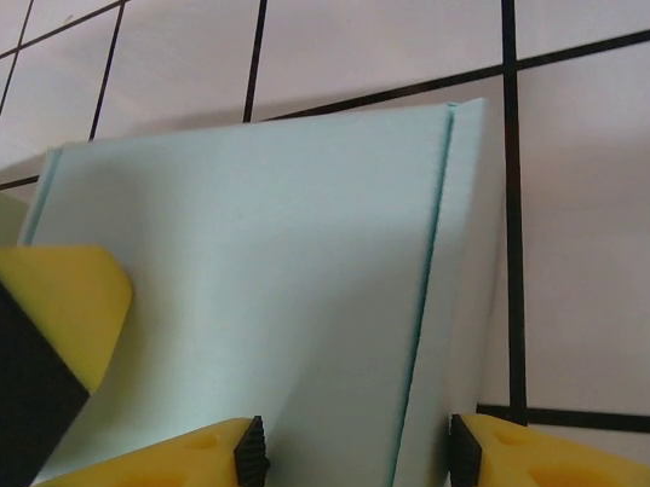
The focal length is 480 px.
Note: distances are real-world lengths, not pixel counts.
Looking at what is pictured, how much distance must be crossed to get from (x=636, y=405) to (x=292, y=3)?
0.613 feet

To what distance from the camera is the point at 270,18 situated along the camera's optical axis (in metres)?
0.205

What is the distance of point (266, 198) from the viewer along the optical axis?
0.120 metres

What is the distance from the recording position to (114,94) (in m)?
0.246

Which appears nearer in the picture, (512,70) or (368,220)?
(368,220)

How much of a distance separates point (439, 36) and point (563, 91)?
0.154 ft

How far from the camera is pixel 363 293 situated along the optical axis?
0.324 ft

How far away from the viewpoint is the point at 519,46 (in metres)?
0.144

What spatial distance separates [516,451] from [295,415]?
0.045 metres

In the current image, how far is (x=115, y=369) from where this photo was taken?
0.415 ft

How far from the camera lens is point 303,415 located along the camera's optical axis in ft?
0.320

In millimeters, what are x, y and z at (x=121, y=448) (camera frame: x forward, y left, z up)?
(117, 50, -51)

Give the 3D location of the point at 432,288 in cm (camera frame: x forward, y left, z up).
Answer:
(9.2, -2.1, -0.9)

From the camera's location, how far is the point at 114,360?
12.8 centimetres

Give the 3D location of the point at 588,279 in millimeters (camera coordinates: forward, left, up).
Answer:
(115, -65, -9)

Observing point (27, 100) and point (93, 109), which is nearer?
point (93, 109)

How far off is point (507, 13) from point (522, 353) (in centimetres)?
10.5

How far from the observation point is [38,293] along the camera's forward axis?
0.098 m

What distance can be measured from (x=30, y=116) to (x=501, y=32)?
0.262 meters

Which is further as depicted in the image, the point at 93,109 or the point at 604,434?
the point at 93,109

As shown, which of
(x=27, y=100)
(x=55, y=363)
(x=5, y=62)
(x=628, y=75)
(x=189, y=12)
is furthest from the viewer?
(x=5, y=62)

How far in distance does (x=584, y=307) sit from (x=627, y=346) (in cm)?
1.3

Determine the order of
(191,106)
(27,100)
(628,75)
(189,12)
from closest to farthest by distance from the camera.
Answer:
1. (628,75)
2. (191,106)
3. (189,12)
4. (27,100)
